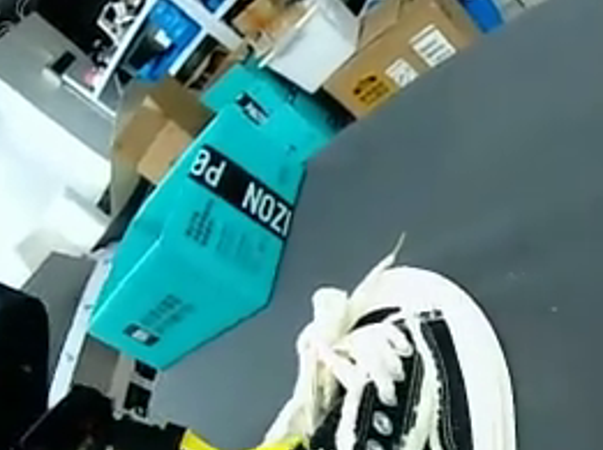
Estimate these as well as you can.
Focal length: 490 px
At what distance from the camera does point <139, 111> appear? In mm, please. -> About 2043 millimetres from the camera.
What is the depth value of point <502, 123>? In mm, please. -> It's roughly 386 millimetres from the lens.
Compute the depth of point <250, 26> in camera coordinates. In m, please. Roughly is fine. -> Around 2.75 metres.
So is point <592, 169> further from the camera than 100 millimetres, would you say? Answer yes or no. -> yes
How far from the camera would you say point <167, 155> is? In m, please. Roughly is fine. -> Estimated at 2.16 metres.
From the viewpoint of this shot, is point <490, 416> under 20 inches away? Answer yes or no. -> yes
